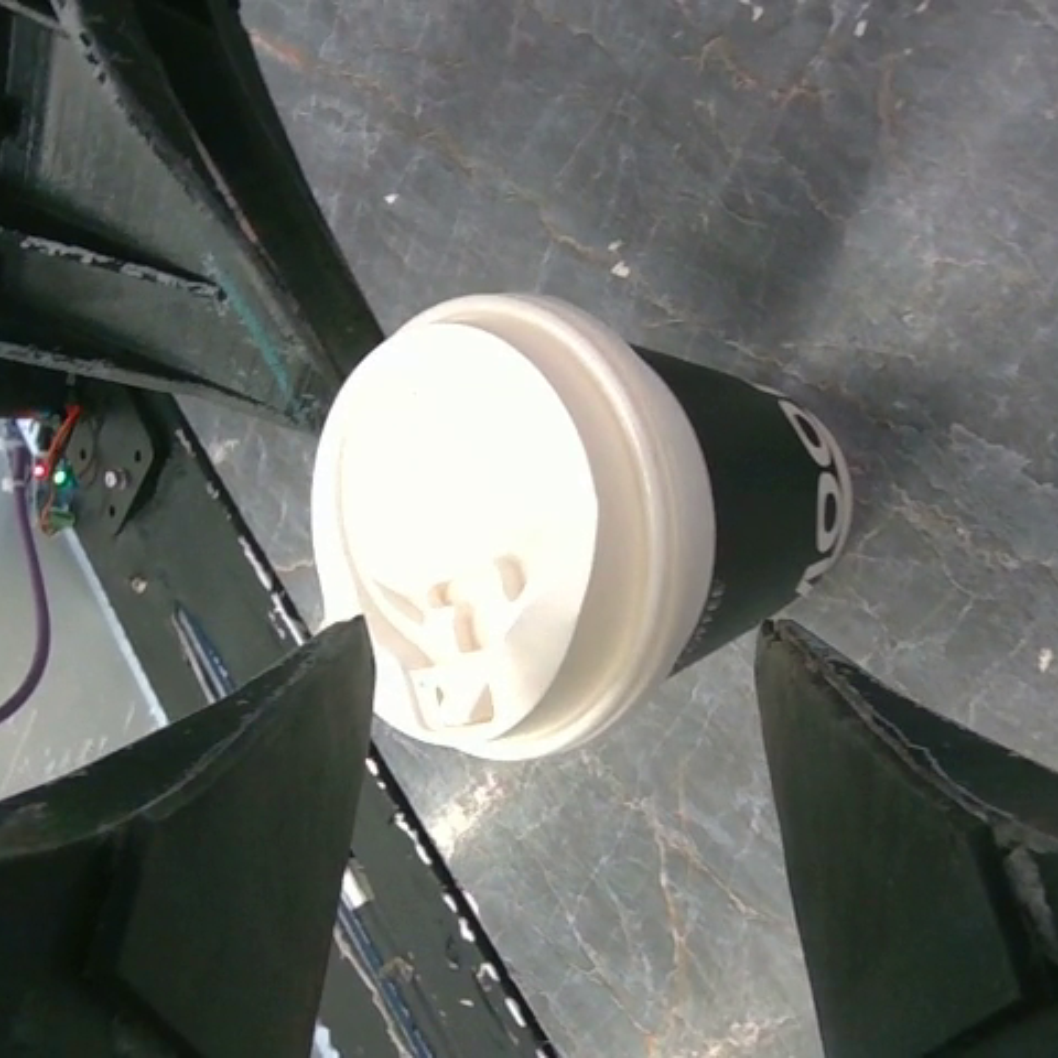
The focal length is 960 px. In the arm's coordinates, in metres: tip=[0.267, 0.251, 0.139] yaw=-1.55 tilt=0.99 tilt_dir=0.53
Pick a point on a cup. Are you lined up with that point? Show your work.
Cup: pixel (580, 497)
Going straight down, the gripper lands at: (591, 632)
Offset right in the picture ≈ -0.003 m
Offset up in the picture ≈ 0.022 m
Picture right, in the arm's axes = (cos(yaw), sin(yaw)) = (cos(-1.55), sin(-1.55)) = (0.021, -1.000)
Picture up, in the arm's axes = (-sin(yaw), cos(yaw)) = (1.000, 0.021)
Move = offset right × picture right + offset up × picture up = -0.003 × (0.021, -1.000) + 0.022 × (1.000, 0.021) = (0.022, 0.003) m
New position = tip + move = (0.267, 0.251) + (0.022, 0.003) = (0.289, 0.254) m
Distance to move = √(0.022² + 0.003²) = 0.022 m
Lined up (within 0.02 m)? 0.022 ≥ 0.02, so no
